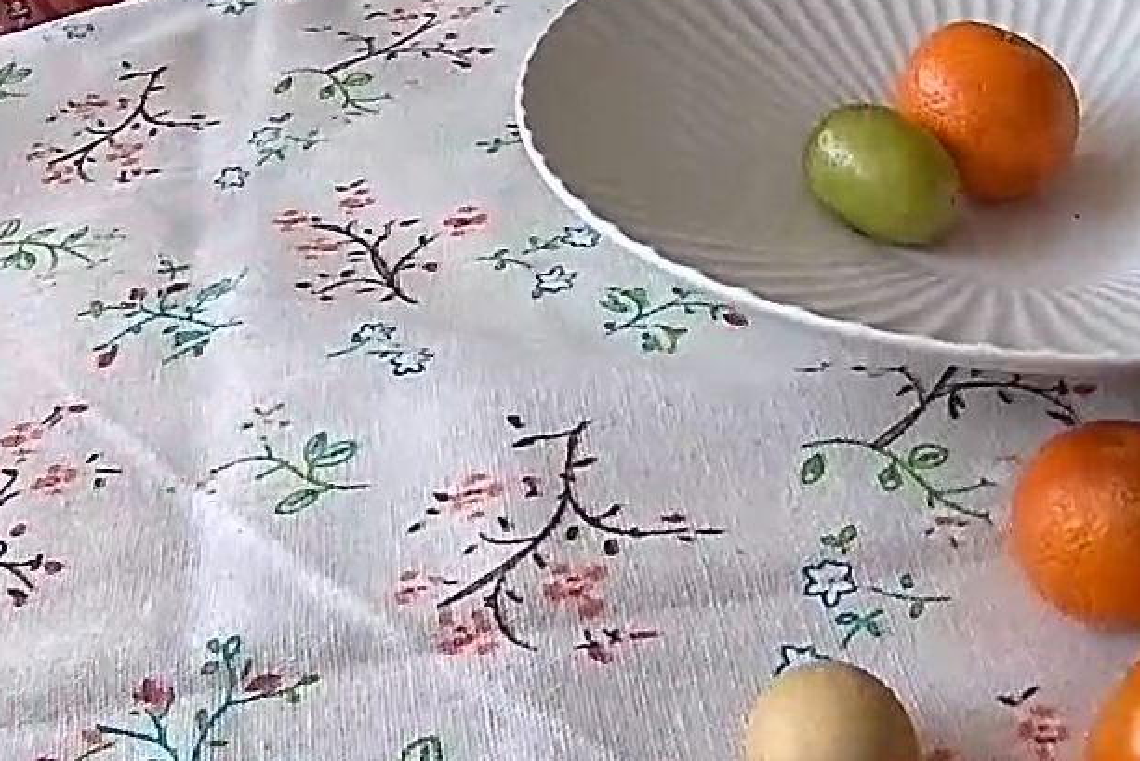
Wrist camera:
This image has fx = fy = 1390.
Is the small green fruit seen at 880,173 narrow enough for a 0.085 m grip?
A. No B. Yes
B.

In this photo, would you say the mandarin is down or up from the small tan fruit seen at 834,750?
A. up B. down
A.

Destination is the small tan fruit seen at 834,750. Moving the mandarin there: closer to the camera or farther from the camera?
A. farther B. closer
B.

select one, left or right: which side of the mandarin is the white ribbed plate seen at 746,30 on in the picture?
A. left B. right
A.

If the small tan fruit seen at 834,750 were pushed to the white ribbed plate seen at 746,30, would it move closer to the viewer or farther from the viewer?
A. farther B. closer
A.

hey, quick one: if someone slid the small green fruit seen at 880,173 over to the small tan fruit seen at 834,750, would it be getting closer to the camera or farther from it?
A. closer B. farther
A.

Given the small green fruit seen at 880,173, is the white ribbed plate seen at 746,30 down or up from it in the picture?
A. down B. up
B.

